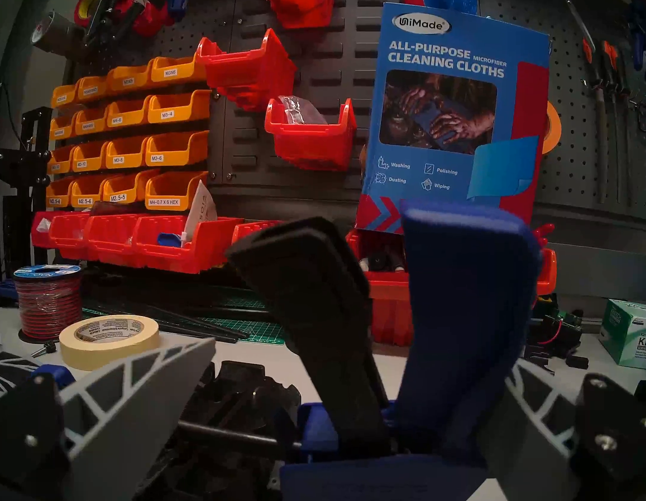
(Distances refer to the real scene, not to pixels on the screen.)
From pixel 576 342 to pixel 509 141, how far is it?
328 mm

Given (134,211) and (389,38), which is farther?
(134,211)

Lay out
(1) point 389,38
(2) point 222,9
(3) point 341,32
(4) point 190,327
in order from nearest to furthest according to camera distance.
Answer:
(1) point 389,38 → (4) point 190,327 → (3) point 341,32 → (2) point 222,9

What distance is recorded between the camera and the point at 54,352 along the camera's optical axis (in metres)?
0.284

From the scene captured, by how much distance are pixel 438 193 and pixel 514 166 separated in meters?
0.081

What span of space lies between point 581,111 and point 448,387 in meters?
0.615

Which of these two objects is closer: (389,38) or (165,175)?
(389,38)

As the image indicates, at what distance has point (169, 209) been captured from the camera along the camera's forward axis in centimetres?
48.5

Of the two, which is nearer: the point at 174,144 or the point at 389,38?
the point at 389,38

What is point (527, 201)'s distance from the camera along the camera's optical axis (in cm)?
28.0

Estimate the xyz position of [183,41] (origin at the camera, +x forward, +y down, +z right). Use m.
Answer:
(0.537, -0.432, -0.285)

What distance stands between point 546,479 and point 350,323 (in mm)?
54

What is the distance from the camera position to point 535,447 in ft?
0.164

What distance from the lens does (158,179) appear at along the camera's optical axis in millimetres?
513

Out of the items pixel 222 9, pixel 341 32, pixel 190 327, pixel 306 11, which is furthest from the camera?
pixel 222 9

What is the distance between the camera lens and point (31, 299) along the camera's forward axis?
0.958ft

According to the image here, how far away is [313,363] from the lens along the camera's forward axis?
7.9 cm

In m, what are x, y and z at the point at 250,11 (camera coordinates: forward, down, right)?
(0.506, -0.463, -0.138)

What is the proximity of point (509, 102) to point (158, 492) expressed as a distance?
39.4 cm

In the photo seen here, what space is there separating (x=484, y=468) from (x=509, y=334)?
67mm

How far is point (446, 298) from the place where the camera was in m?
0.058

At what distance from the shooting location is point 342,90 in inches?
19.45

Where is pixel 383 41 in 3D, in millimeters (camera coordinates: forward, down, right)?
(275, -209, 61)
